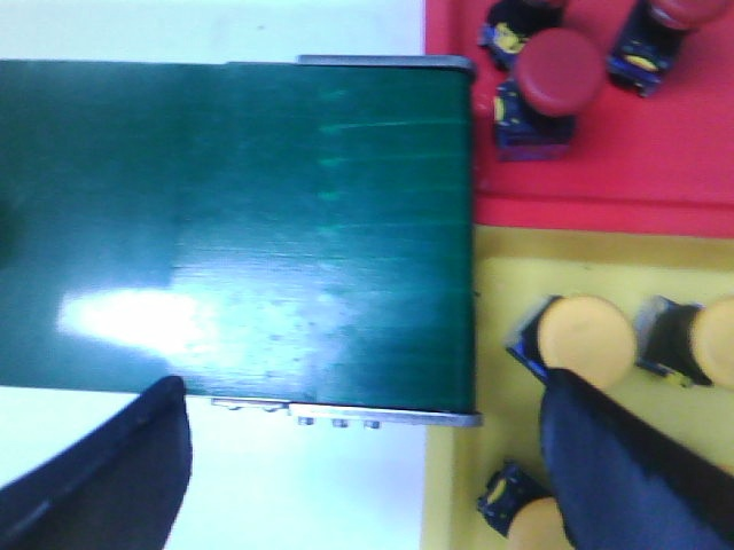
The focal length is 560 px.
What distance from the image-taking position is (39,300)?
0.804ft

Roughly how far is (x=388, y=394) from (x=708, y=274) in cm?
19.3

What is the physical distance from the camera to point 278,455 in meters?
0.302

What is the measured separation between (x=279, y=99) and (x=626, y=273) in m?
0.203

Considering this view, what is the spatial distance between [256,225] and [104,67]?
0.332 feet

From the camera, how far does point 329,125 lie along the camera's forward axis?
0.250 m

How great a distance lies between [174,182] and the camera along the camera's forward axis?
0.818 ft

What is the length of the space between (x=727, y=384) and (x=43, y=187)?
298 millimetres

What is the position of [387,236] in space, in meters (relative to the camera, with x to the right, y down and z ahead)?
(0.010, -0.011, 0.243)

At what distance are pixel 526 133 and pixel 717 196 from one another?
0.381ft

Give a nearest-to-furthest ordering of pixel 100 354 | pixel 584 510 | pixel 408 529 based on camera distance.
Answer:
pixel 584 510
pixel 100 354
pixel 408 529

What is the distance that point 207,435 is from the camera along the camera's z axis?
304mm

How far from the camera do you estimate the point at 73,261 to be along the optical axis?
24.7 centimetres

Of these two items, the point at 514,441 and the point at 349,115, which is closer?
the point at 349,115

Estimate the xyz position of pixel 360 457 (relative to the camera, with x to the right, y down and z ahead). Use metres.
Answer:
(-0.001, 0.104, 0.300)

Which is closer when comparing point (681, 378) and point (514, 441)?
point (681, 378)

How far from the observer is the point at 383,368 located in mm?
235

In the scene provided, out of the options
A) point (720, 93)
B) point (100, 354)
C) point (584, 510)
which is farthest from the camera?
point (720, 93)

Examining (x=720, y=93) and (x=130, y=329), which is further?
(x=720, y=93)

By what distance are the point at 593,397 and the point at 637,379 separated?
22.6 cm

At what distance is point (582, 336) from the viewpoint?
0.752 ft

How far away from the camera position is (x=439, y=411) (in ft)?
0.762

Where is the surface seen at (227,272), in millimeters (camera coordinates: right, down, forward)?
(-58, 4, 243)
